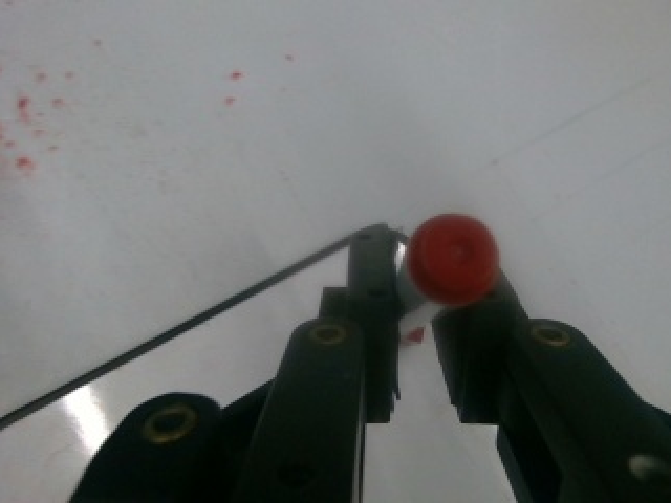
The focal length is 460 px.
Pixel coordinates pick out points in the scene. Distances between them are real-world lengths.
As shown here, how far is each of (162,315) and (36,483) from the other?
5.9 centimetres

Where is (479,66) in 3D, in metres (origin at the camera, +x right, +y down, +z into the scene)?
(0.067, -0.086, 0.206)

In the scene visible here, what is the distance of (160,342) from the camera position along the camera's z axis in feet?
0.516

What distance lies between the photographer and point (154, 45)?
19.0 cm

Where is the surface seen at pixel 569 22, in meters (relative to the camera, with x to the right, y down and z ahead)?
(0.118, -0.116, 0.219)

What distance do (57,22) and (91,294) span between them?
0.366ft

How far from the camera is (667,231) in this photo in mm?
193

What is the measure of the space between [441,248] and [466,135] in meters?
0.141

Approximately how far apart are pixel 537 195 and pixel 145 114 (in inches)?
6.44

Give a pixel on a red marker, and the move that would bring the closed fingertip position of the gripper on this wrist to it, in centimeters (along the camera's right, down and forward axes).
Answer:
[451, 256], offset (-0.1, -0.6, -4.2)

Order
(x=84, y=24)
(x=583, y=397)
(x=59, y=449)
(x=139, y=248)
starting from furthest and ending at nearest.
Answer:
(x=84, y=24) → (x=139, y=248) → (x=59, y=449) → (x=583, y=397)

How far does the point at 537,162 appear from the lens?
0.641ft

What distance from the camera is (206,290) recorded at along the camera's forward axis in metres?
0.166

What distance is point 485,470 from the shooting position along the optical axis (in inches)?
6.12

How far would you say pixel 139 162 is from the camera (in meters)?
0.177

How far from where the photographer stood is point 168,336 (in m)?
0.158

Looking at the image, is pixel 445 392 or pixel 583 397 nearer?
pixel 583 397

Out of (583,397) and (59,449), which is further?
(59,449)
